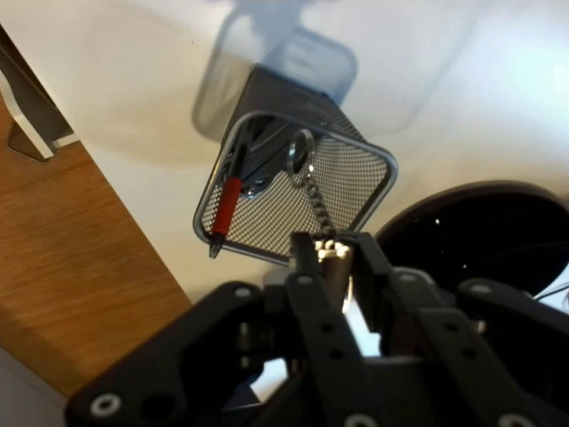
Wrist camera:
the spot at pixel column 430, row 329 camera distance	0.099 metres.
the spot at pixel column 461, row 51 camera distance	0.326 metres.
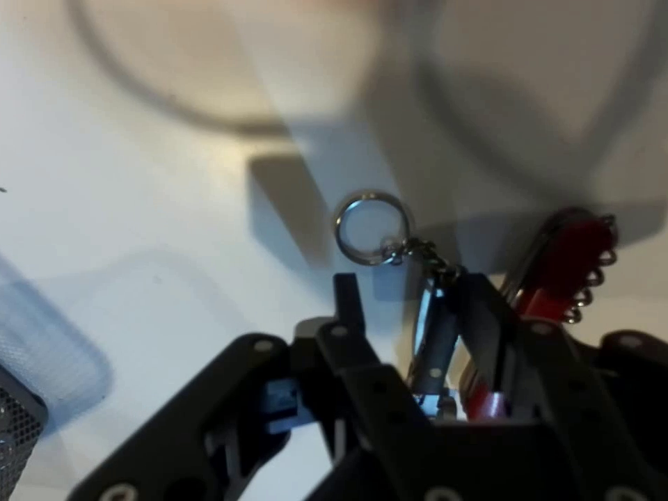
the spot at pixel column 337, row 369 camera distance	0.107 metres.
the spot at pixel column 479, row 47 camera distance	0.155 metres.
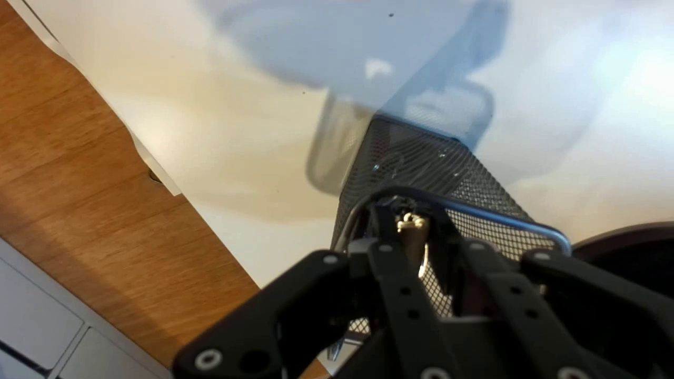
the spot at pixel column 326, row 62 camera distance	0.229 metres.
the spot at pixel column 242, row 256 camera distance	0.321 metres.
